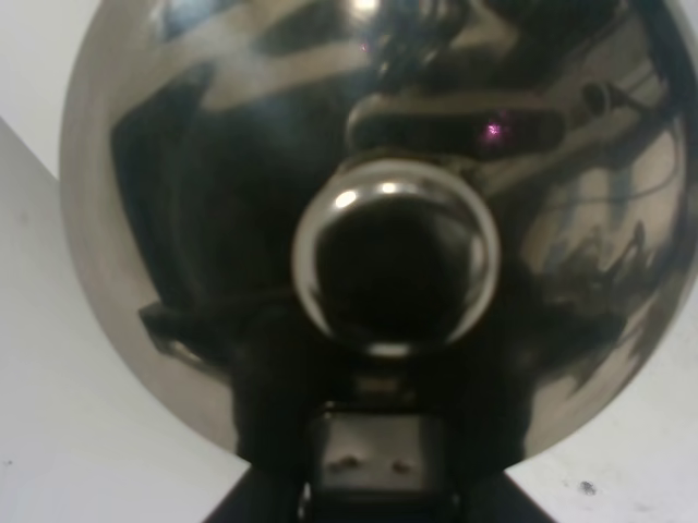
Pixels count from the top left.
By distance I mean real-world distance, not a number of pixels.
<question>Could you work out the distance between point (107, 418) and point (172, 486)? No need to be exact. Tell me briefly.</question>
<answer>Roughly 65 millimetres in a straight line.</answer>
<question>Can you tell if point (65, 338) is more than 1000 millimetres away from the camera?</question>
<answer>No</answer>
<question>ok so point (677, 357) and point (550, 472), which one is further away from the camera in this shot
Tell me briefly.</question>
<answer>point (550, 472)</answer>
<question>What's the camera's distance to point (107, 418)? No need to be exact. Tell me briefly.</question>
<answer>About 415 millimetres.</answer>
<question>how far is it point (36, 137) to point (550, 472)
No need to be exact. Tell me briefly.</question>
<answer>Somewhere around 330 millimetres.</answer>
